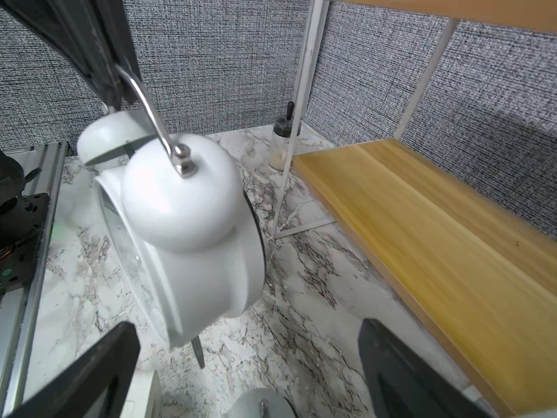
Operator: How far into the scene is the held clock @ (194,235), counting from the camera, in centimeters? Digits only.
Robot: 8.4
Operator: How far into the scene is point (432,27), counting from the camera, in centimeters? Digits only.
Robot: 51.1
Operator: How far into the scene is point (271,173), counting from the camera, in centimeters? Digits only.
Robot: 60.5
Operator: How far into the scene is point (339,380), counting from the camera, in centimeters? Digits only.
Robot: 30.6
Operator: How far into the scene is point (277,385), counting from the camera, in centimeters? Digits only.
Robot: 28.9
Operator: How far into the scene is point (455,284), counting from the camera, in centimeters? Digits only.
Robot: 23.7
